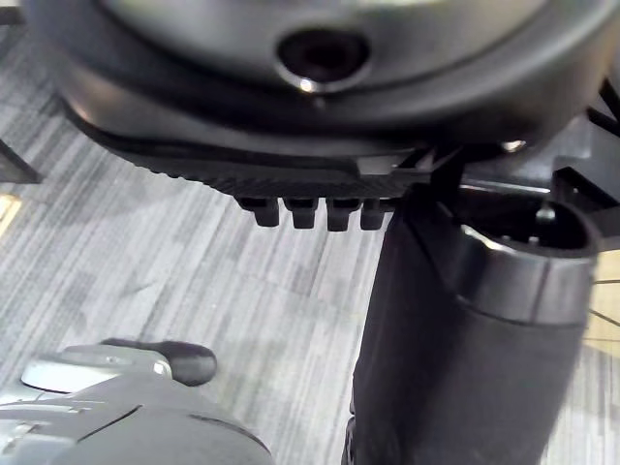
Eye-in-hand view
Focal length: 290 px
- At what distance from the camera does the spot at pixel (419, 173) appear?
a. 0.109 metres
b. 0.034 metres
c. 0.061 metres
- c. 0.061 metres
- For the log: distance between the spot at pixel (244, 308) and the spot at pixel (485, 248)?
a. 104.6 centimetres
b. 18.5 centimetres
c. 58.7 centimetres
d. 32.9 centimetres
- c. 58.7 centimetres
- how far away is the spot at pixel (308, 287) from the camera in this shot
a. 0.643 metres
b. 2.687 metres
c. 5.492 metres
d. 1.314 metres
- a. 0.643 metres
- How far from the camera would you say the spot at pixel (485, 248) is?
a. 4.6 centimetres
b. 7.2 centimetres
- a. 4.6 centimetres
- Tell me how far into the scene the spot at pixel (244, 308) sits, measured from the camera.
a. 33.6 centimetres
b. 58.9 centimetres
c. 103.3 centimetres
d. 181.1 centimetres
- b. 58.9 centimetres
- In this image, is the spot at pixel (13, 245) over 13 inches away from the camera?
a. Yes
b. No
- a. Yes
